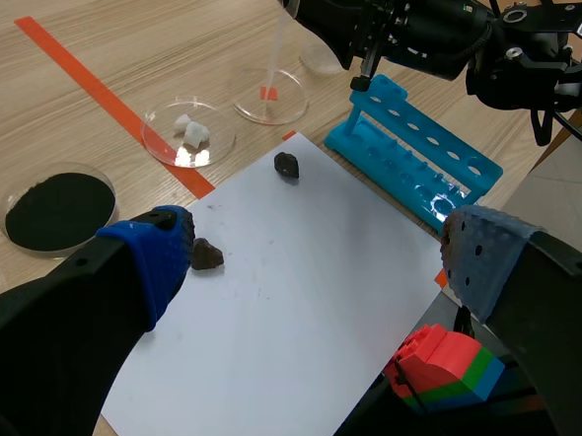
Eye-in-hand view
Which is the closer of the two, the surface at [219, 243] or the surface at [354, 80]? surface at [354, 80]
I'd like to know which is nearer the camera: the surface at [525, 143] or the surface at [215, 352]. surface at [215, 352]
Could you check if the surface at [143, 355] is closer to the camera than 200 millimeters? no
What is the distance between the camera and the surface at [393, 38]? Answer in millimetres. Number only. 306
